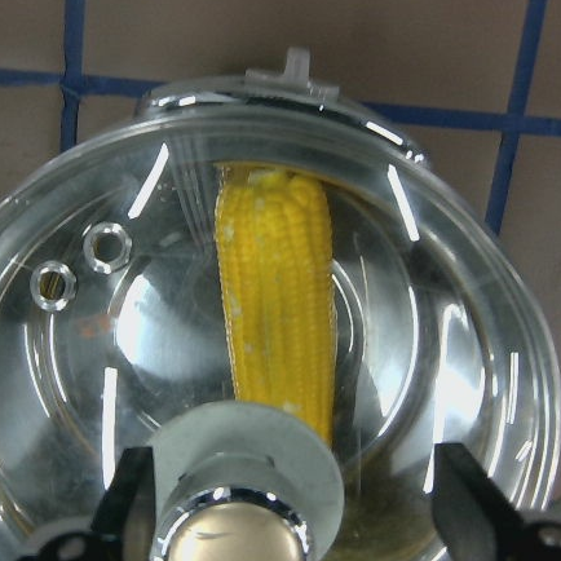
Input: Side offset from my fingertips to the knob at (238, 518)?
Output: Left: 14mm
